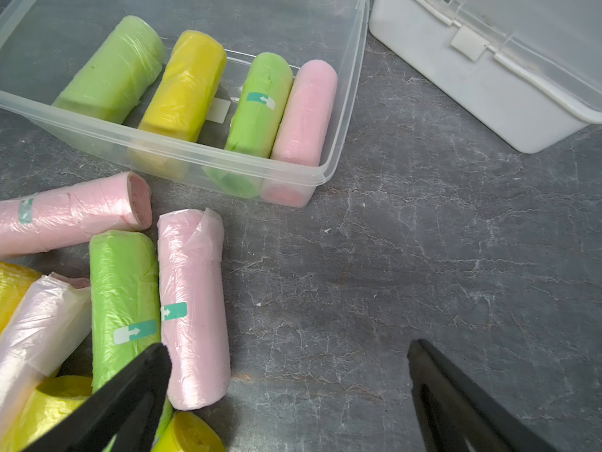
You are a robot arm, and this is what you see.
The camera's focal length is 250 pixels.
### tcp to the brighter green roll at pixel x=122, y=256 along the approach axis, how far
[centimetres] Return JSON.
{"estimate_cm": 10.5}

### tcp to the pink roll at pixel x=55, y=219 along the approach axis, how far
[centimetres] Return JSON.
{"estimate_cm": 12.6}

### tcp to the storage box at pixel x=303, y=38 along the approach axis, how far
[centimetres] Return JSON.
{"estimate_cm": 34.1}

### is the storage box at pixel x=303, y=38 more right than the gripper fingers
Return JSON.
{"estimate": true}

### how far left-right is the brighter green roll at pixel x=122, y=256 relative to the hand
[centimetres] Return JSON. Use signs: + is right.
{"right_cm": -13.3}

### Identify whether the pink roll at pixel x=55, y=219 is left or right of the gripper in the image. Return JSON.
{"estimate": "left"}

